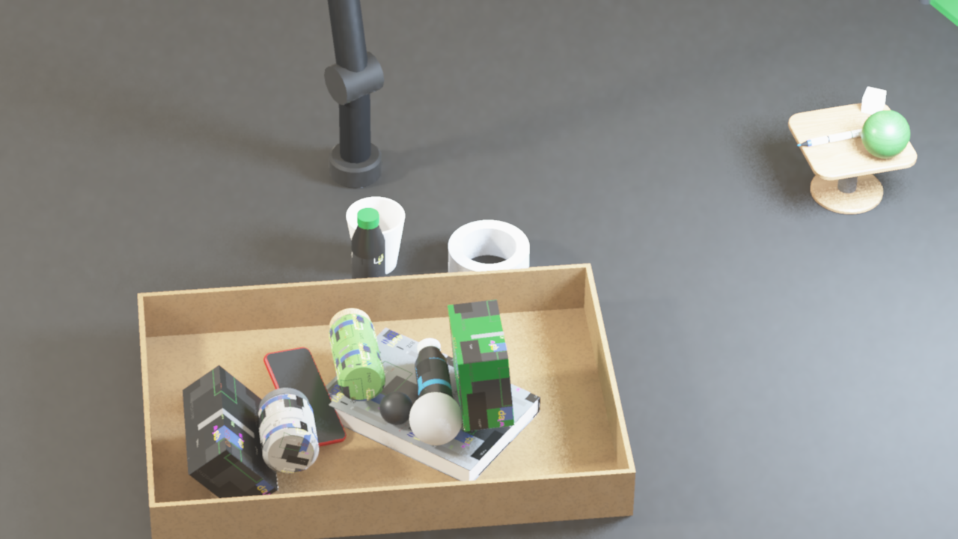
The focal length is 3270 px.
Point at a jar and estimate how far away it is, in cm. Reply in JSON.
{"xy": [287, 431], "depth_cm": 403.8}
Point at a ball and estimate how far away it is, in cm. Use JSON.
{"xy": [435, 418], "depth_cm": 410.6}
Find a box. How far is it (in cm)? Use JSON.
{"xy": [225, 437], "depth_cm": 402.9}
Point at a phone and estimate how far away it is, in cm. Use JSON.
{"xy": [311, 385], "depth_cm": 421.1}
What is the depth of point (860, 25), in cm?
489.5
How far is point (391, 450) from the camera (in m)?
4.181
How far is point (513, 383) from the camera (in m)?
4.280
